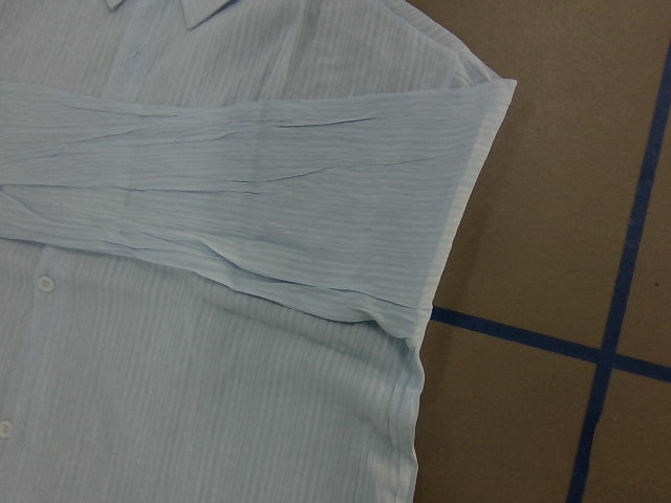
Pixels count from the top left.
The z-distance from the camera to point (184, 42) is 36.9 cm.
The picture puts point (544, 46) at a depth of 34.9 cm.
The distance between the lens and point (275, 416) is 33.5 cm.
The real-world distance between point (207, 476) and point (184, 42) is approximately 31.7 cm.
In this image, the depth of point (125, 178) is roughly 35.9 cm.
In the real scene, point (469, 443) and point (275, 416) are separated by 13.3 cm, point to point.
